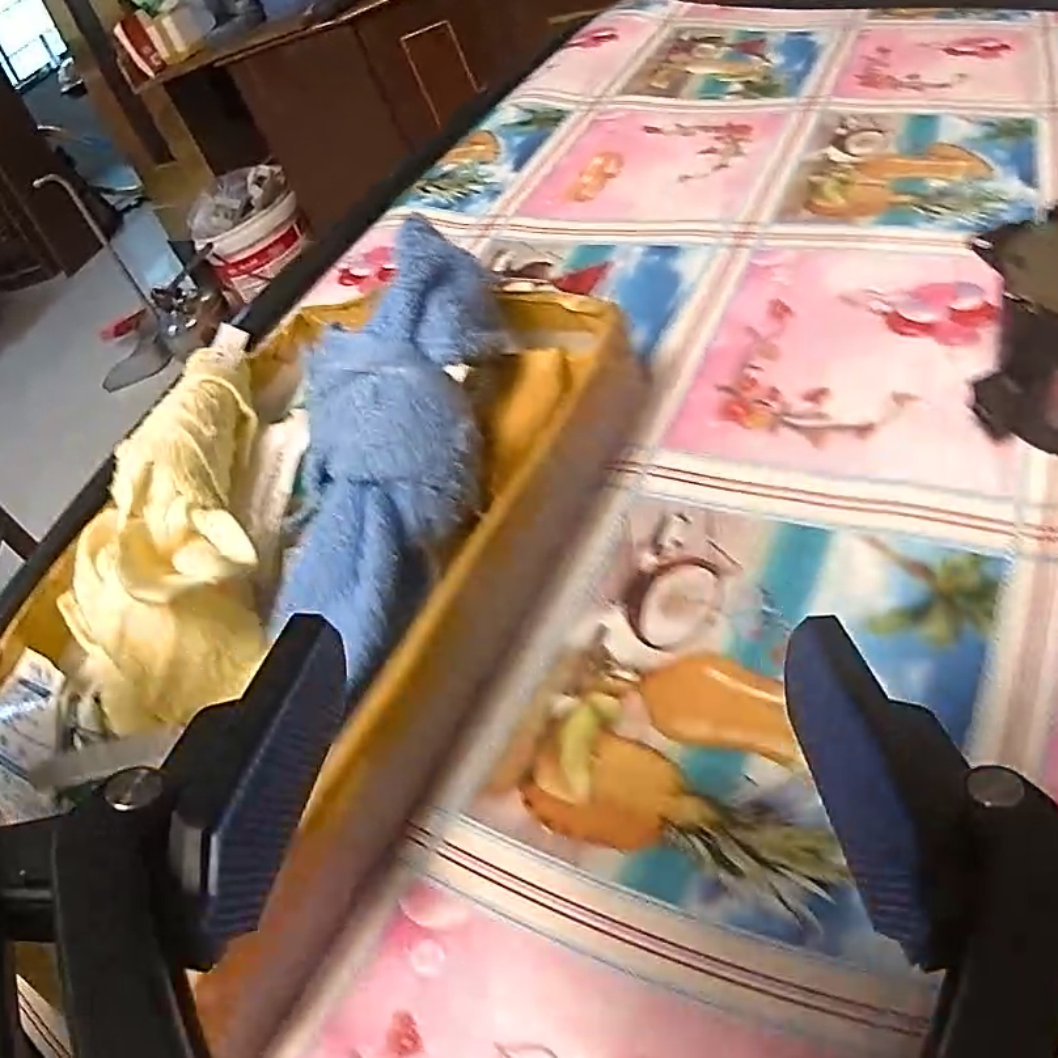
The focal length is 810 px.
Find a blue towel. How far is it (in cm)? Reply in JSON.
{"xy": [394, 435], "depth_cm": 22.9}
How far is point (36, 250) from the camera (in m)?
3.148
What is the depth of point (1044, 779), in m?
0.160
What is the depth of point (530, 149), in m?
0.489
